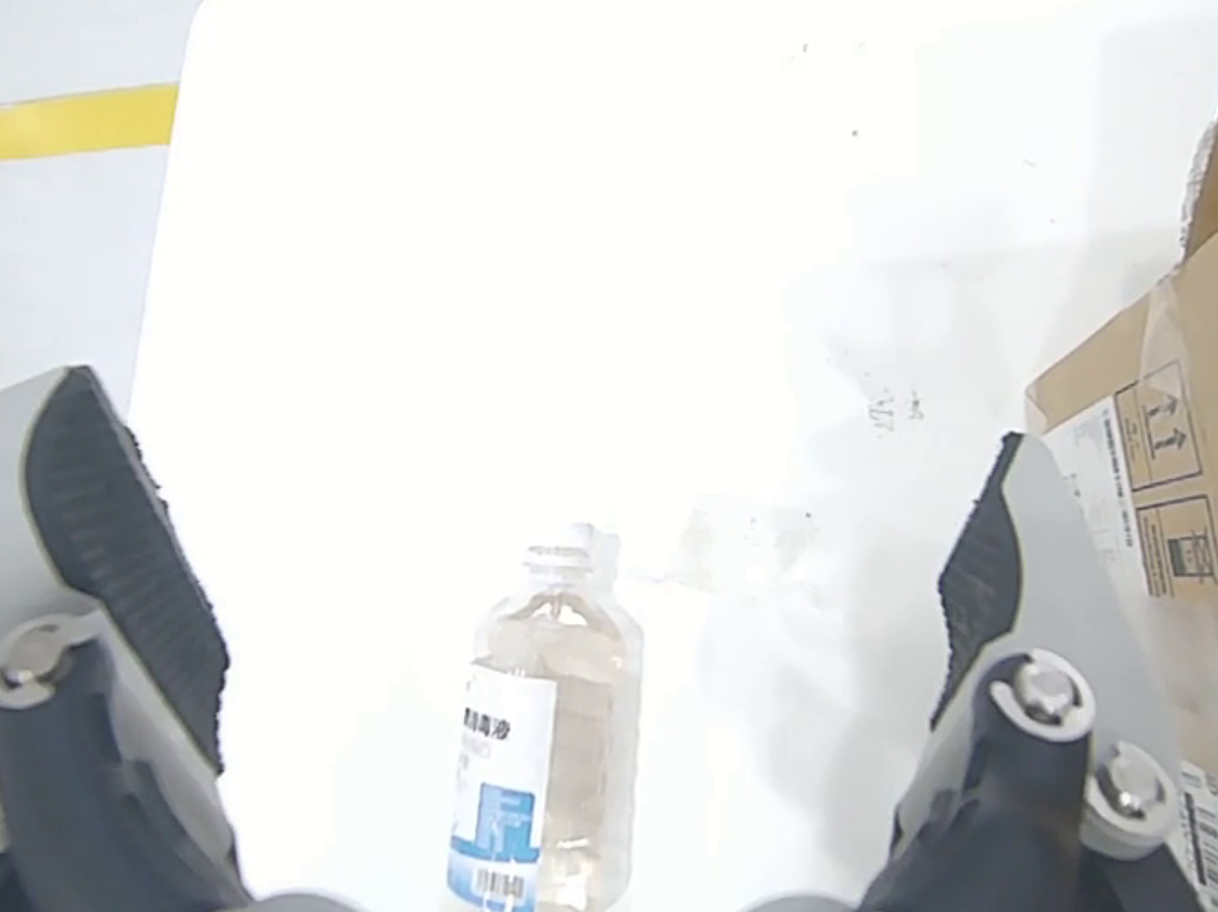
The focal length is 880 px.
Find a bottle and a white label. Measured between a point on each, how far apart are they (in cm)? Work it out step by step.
Bottle: pixel (537, 861), depth: about 33.8 cm
White label: pixel (505, 714), depth: about 35.3 cm
Difference in the image plane: about 5.5 cm
Depth difference = 35.3 - 33.8 = 1.5 cm
Total distance = sqrt(difference in the image plane^2 + depth difference^2) = sqrt(5.5^2 + 1.5^2) = 5.7 cm
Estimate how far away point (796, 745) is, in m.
0.38
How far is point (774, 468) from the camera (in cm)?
40.8
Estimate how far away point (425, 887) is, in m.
0.41
